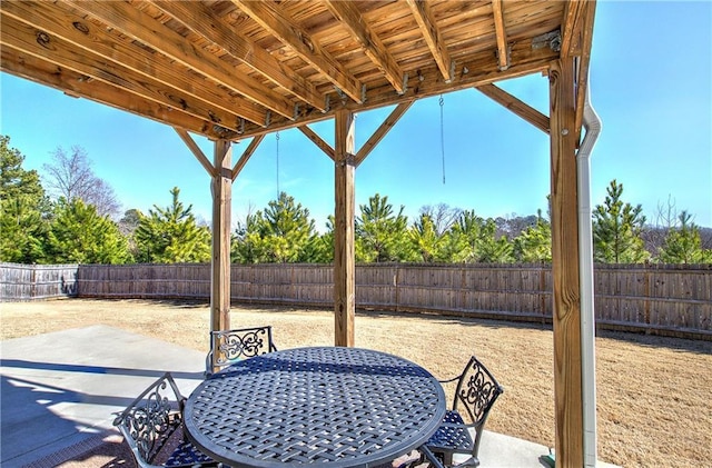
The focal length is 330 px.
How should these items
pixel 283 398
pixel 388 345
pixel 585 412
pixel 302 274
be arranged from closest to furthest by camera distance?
1. pixel 283 398
2. pixel 585 412
3. pixel 388 345
4. pixel 302 274

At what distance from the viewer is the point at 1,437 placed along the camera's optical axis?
2.28 meters

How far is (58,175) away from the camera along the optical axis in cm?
1491

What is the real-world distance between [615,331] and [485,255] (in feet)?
11.9

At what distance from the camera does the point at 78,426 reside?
244 centimetres

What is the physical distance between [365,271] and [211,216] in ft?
18.3

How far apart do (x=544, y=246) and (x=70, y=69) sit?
9.24 meters

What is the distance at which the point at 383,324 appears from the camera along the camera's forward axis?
6.84 metres

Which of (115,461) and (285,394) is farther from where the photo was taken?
(115,461)

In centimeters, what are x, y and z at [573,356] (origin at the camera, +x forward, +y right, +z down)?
(182, 121, 68)

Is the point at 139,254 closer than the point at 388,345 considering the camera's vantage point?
No

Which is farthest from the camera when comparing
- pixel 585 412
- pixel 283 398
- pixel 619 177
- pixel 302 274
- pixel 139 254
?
pixel 139 254

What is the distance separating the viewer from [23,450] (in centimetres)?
213

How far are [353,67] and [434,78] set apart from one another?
0.58m

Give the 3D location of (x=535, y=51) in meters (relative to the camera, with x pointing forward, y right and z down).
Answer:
(1.97, 1.08, -1.10)

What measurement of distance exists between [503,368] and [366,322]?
10.9ft

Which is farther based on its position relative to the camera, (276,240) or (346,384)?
(276,240)

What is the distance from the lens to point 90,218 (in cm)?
1191

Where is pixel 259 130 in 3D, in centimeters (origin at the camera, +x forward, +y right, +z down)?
(327, -96, -103)

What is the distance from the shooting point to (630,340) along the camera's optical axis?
5.43 m

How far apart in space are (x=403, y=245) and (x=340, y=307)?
7.34m

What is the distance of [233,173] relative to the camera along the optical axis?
140 inches

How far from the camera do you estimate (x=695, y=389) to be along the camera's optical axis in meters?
3.40
